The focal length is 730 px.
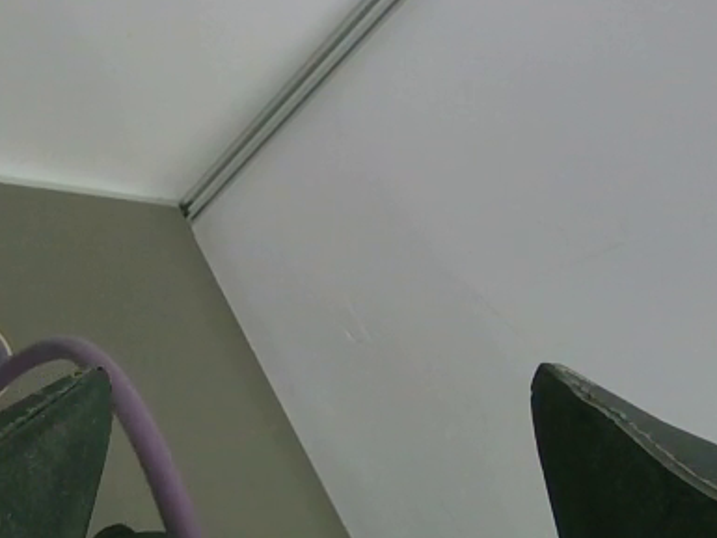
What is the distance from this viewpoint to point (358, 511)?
38.23 inches

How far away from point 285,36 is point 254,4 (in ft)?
0.27

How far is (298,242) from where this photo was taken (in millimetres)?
1057

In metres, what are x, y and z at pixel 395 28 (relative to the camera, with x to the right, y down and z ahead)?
(0.048, -0.318, 0.977)

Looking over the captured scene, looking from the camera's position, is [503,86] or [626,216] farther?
[503,86]

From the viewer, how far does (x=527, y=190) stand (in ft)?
2.85

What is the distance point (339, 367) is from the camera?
3.308 feet

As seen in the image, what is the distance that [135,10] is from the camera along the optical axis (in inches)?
31.45

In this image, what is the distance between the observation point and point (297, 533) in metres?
0.85

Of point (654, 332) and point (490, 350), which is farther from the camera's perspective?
point (490, 350)

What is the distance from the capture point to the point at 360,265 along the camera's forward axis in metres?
1.00

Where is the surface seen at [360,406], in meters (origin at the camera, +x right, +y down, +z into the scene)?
(0.001, 0.188, 0.988)

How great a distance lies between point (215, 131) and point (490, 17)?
0.41 metres

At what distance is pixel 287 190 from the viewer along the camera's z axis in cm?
107.2

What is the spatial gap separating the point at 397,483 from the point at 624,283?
15.13 inches

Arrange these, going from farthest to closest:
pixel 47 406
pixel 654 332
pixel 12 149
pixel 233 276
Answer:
pixel 233 276 → pixel 12 149 → pixel 654 332 → pixel 47 406

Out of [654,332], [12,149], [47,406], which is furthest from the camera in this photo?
[12,149]

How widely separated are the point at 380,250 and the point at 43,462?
34.35 inches

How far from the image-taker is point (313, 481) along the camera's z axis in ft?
3.07

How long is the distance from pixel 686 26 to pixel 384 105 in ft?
1.21

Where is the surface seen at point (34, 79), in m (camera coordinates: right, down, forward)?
(-0.364, -0.213, 0.799)

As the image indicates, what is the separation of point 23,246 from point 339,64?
0.49 meters
